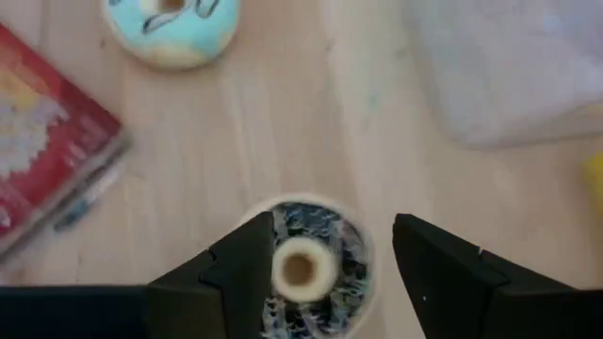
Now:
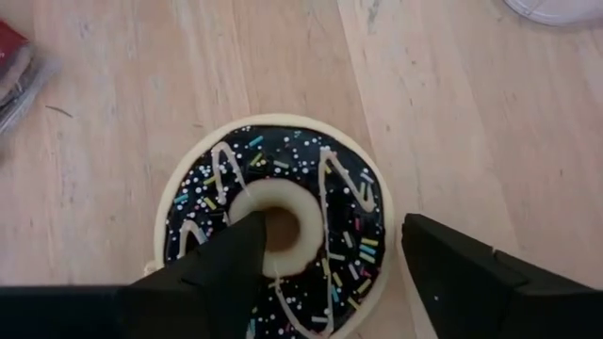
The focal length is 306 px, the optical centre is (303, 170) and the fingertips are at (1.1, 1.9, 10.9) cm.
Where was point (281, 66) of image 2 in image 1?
[302, 150]
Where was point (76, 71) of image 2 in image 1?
[152, 144]
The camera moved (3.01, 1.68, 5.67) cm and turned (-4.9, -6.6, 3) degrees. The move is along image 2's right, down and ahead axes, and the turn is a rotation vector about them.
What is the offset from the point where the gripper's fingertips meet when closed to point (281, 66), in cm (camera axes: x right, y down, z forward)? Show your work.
Match in image 1: (302, 150)
Lens distortion: small
With the camera's turn undone = (302, 150) rotated by (4.9, 6.6, -3) degrees = (336, 122)
Parallax in y = 122 - 66 = 56 px
Pixels from centre = 122 - 170 = -48 px
Depth = (focal length * move down - pixels from centre * move ahead) / parallax = (306 * 1.68 - (-48) * 5.67) / 56 = (514.08 - (-272.16)) / 56 = 786.24 / 56 = 14.0 cm
Right of the camera = (x - centre x) * depth / focal length = (281 - 303) * 14.0 / 306 = -1.0 cm
Down from the camera = (y - centre y) * depth / focal length = (66 - 170) * 14.0 / 306 = -4.8 cm
Offset = (right, down, depth) - fingertips = (-1.0, -4.8, 14.0) - (1.1, 1.9, 10.9) = (-2.1, -6.7, 3.1) cm
Is that point where the fingertips would close? no
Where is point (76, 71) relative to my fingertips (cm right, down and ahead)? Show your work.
Match in image 1: (152, 144)
Lens distortion: small
With the camera's turn undone = (152, 144) rotated by (4.9, 6.6, -3) degrees = (191, 126)
Parallax in x = 191 - 76 = 115 px
Pixels from centre = 191 - 303 = -112 px
Depth = (focal length * move right - pixels from centre * move ahead) / parallax = (306 * 3.01 - (-112) * 5.67) / 115 = (921.06 - (-635.04)) / 115 = 1556.1 / 115 = 13.5 cm
Right of the camera = (x - centre x) * depth / focal length = (76 - 303) * 13.5 / 306 = -10.0 cm
Down from the camera = (y - centre y) * depth / focal length = (71 - 170) * 13.5 / 306 = -4.4 cm
Offset = (right, down, depth) - fingertips = (-10.0, -4.4, 13.5) - (1.1, 1.9, 10.9) = (-11.1, -6.3, 2.6) cm
Is that point where the fingertips would close? no
